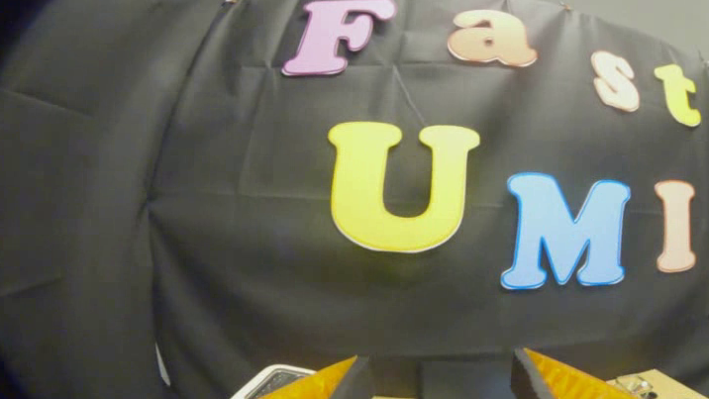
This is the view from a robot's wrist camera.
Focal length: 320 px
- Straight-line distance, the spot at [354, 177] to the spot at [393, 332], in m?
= 0.429
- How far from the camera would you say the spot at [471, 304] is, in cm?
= 67.4
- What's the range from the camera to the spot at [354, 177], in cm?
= 74.9
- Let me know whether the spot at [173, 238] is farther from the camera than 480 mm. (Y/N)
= Y
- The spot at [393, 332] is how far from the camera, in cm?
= 69.1
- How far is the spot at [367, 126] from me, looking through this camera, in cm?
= 76.6
